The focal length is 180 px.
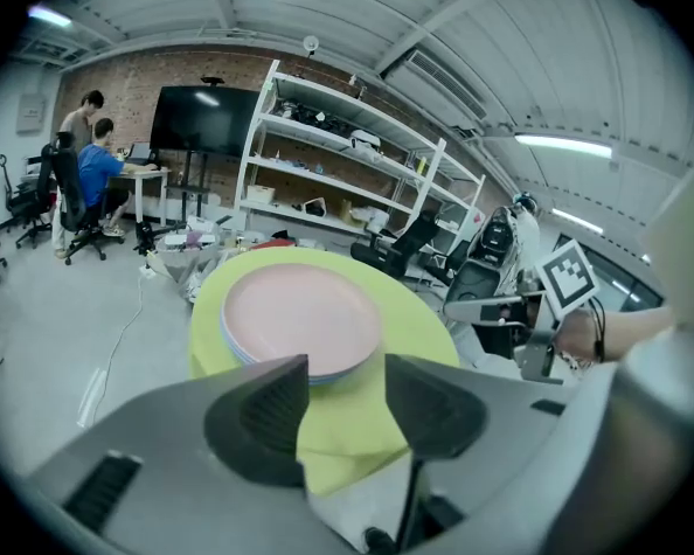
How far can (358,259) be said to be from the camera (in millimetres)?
1596

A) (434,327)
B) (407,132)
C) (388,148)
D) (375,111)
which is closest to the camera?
(434,327)

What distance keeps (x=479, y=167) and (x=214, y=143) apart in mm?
4153

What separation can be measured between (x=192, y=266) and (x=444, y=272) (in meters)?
2.578

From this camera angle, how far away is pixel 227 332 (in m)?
0.188

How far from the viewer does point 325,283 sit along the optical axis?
14.59 inches

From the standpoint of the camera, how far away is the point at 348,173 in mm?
2143

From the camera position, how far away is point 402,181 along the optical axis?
2.306 meters

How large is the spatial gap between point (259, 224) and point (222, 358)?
2.312m

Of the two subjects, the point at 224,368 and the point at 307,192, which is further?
the point at 307,192

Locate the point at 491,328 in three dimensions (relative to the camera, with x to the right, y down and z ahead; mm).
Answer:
(191, 70, 192)

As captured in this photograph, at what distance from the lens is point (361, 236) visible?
8.642 ft

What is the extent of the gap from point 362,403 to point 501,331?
203 millimetres

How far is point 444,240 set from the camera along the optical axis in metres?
2.624

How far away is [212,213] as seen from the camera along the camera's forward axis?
6.160 feet

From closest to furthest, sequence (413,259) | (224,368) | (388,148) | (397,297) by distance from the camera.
(224,368)
(397,297)
(388,148)
(413,259)

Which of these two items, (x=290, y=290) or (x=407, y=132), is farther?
(x=407, y=132)

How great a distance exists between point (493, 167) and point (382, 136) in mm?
2282

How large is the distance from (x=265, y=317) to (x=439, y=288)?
311.8cm

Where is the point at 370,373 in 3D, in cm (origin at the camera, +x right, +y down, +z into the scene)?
(3.6, 14.7, 25.1)

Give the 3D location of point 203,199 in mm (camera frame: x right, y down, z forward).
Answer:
(-1828, -982, 1766)

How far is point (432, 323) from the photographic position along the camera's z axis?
45.5 centimetres
